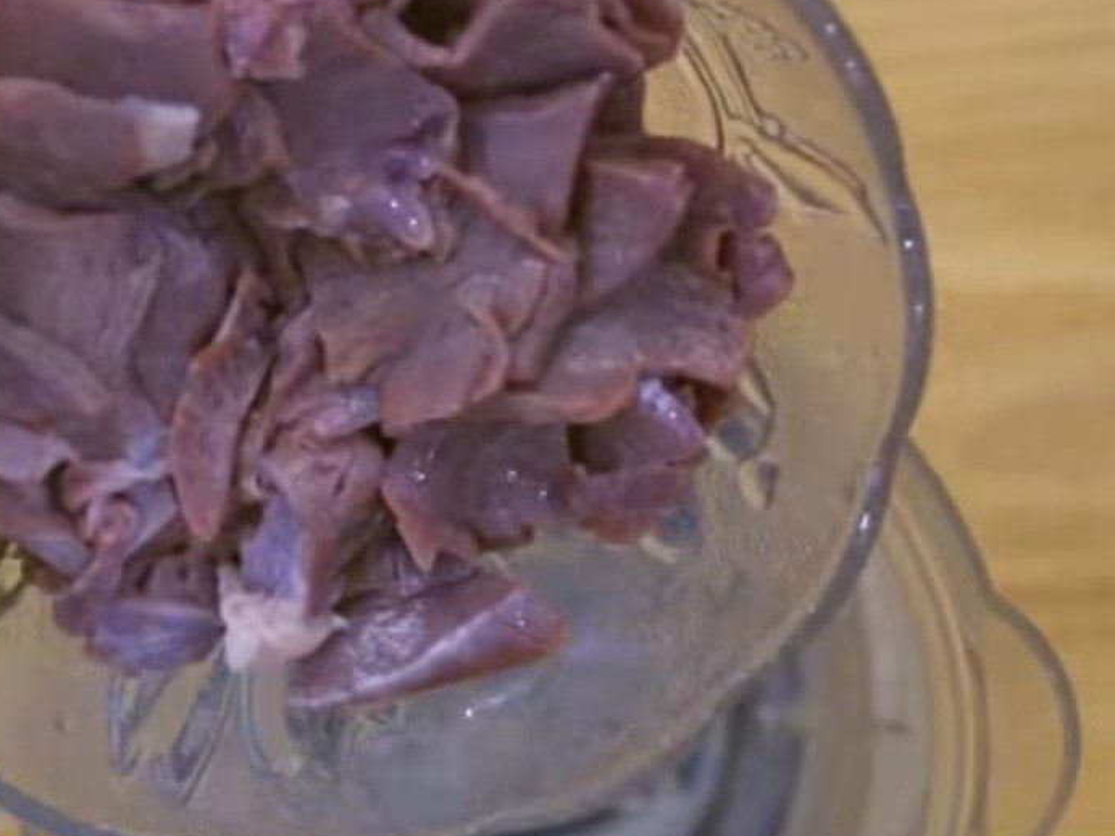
**Question:** quick q: the piece of meat with white fat @ column 426, row 643 under 120 cm from the cam? True or false?
**Answer:** True

**Question:** Quick check: how far is the glass handle @ column 1027, row 741 from the piece of meat with white fat @ column 426, row 643?
**Answer:** 13.0 cm

**Question:** How far is the glass handle from me, looking through this camera?
**Answer:** 59.2 cm

**Question:** How far does the point at column 522, row 523 lie from the point of view of this shot?
**Answer:** 52.0 cm

**Question:** How far away from the viewer does the point at column 312, row 352 sit?
**Answer:** 50.4 cm

